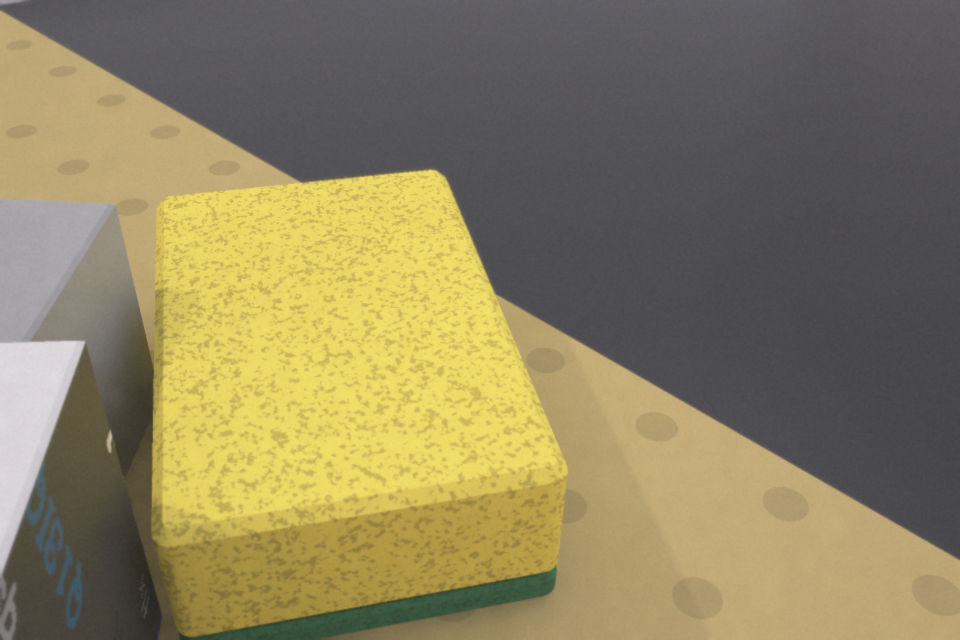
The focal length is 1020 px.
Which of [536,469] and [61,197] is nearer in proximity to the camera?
[536,469]

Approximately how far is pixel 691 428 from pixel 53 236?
135 mm

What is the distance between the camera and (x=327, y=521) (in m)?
0.159

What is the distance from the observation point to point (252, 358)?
0.612ft

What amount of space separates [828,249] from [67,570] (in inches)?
77.78

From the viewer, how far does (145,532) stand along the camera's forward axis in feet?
0.643

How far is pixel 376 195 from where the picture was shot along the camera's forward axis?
0.763 ft

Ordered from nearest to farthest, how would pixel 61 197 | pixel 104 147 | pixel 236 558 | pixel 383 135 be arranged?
pixel 236 558 < pixel 61 197 < pixel 104 147 < pixel 383 135

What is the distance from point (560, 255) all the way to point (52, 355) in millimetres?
1804

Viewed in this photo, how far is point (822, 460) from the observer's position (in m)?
1.513

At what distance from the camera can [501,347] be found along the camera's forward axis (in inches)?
7.50

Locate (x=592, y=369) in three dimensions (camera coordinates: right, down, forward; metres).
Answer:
(0.026, 0.012, 0.237)

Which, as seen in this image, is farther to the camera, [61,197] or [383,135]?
[383,135]

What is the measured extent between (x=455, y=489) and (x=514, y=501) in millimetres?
11

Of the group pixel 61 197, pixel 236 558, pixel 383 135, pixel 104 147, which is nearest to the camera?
pixel 236 558

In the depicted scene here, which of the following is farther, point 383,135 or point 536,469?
point 383,135

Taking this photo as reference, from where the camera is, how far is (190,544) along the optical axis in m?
0.155

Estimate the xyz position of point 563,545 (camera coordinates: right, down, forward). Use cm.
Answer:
(1.6, 4.3, 19.6)

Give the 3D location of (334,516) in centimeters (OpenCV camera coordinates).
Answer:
(-2.3, 3.1, 15.9)

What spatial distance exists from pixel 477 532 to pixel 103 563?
0.059m

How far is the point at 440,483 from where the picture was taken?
163mm

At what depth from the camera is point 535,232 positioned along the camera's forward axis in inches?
78.17

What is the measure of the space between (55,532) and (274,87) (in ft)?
8.052
